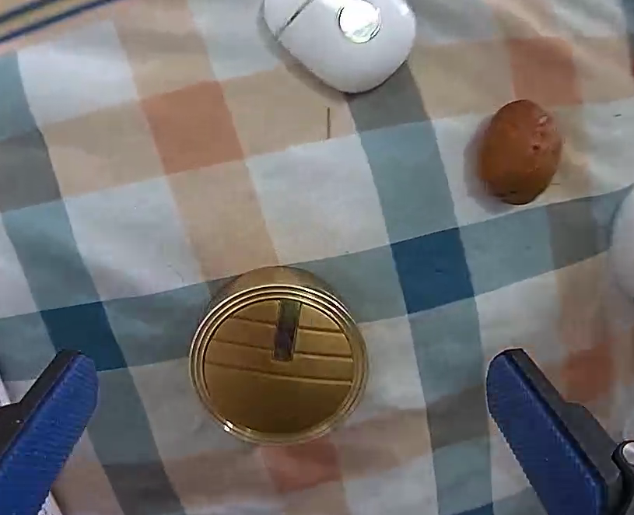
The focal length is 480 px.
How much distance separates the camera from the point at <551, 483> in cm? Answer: About 8 centimetres.
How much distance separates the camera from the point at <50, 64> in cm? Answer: About 15 centimetres.
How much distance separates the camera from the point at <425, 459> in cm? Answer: About 20 centimetres.
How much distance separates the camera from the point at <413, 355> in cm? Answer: About 19 centimetres.
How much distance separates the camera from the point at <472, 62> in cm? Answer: About 16 centimetres.
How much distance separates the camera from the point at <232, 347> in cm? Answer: About 15 centimetres.
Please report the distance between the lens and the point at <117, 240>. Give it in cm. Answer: Its depth is about 17 centimetres.
